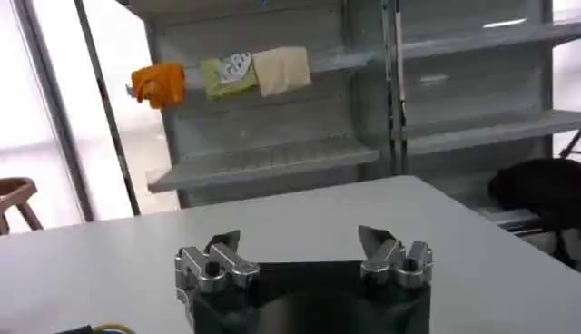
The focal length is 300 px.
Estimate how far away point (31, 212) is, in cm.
147.9
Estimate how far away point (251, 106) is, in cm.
147.5
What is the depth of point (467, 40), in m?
1.11
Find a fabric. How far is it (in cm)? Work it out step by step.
Pixel: (158, 80)
Opposite edges: (135, 89), (184, 82)
Apparent size = √((184 − 135)² + (89 − 82)²) = 49 px
True size ≈ 17.7 cm
Distance from the camera = focal length × true size / apparent size = 300 × 17.7 / 49 = 108.4 cm
